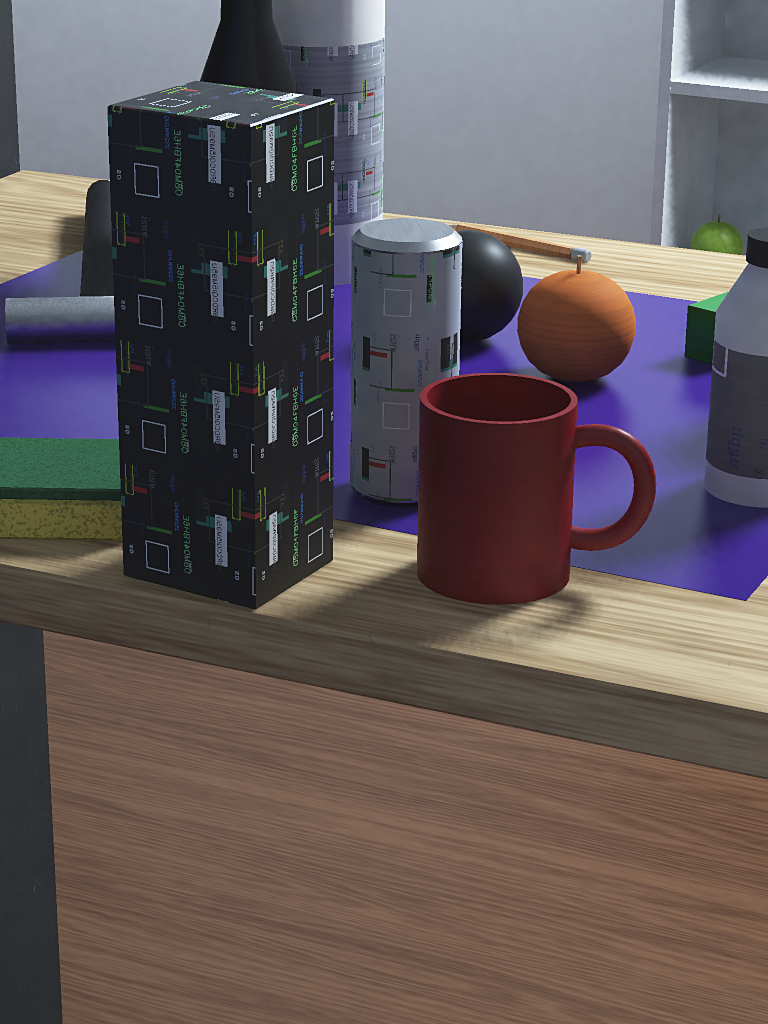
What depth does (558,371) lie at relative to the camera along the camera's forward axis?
1.268m

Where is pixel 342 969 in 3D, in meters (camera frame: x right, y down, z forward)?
(-0.041, 0.451, 2.217)

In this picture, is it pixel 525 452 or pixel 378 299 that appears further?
pixel 378 299

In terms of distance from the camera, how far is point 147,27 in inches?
155.00

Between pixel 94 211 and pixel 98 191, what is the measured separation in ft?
0.174

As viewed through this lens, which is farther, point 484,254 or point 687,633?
point 484,254

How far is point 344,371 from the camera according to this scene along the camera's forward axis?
4.268ft

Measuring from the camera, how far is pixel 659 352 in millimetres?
1341

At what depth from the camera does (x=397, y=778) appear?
258.1cm

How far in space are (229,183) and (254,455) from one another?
0.386 ft

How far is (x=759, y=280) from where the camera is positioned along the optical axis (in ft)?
3.548

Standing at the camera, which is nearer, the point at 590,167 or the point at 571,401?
the point at 571,401

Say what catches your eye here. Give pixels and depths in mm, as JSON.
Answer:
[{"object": "can", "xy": [399, 347], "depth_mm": 1069}, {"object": "box", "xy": [224, 336], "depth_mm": 950}]

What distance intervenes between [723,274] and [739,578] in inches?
20.32

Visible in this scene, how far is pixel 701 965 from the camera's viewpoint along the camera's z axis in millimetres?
2230

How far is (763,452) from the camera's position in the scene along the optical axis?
109.8cm

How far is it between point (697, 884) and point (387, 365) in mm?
1417

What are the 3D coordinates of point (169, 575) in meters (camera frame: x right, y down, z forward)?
(-0.096, 0.028, 1.008)
